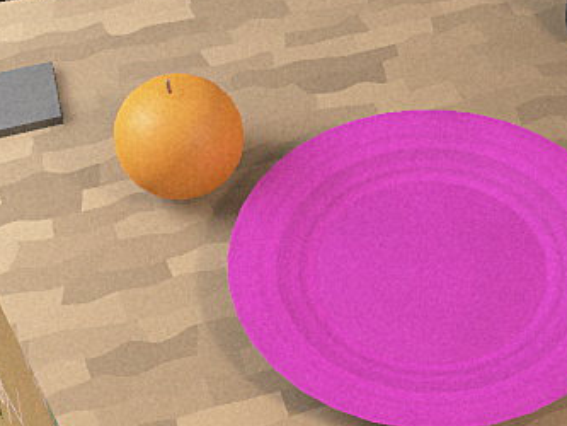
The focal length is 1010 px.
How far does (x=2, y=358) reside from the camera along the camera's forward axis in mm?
406

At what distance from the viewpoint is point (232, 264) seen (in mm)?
614

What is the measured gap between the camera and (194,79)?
0.653 meters

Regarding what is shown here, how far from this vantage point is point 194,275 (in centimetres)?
63.9

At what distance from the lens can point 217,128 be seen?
2.085ft

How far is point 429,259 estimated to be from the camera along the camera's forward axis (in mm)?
625

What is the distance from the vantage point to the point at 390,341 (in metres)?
0.587

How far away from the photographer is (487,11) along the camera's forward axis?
79.3 centimetres

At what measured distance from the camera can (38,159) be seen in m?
0.721
